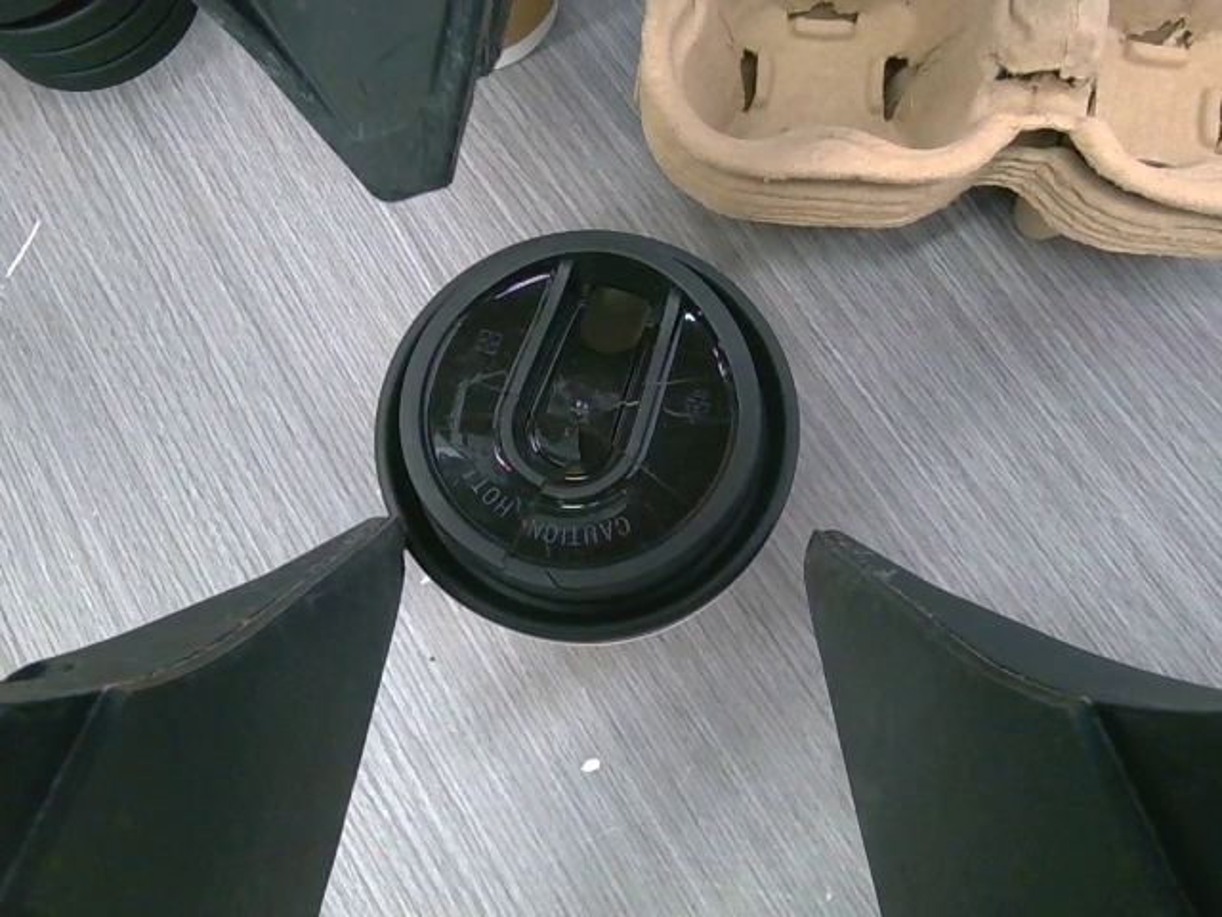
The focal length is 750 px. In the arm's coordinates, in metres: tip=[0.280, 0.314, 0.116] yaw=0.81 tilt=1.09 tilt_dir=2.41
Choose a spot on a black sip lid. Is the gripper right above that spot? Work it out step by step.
Black sip lid: pixel (587, 411)
Spot straight below the gripper: (599, 547)
Offset right in the image ≈ -0.002 m
Offset up in the image ≈ 0.026 m
Image right, in the arm's axes = (cos(yaw), sin(yaw)) = (cos(0.81), sin(0.81)) = (0.689, 0.724)
Image up, in the arm's axes = (-sin(yaw), cos(yaw)) = (-0.724, 0.689)
Move = offset right × image right + offset up × image up = -0.002 × (0.689, 0.724) + 0.026 × (-0.724, 0.689) = (-0.020, 0.016) m
New position = tip + move = (0.280, 0.314) + (-0.020, 0.016) = (0.260, 0.330) m
Length of the move = √((-0.020)² + 0.016²) = 0.026 m
Lined up (within 0.02 m)? 0.026 ≥ 0.02, so no
